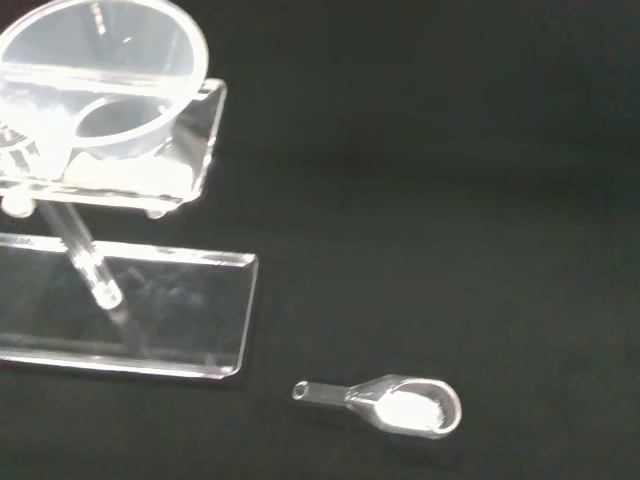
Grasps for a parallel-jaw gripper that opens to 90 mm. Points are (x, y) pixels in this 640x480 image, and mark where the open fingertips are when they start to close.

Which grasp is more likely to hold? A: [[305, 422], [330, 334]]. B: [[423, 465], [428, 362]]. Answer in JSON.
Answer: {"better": "B", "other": "slips"}

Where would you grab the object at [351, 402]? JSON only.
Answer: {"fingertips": [[389, 447], [410, 355]]}

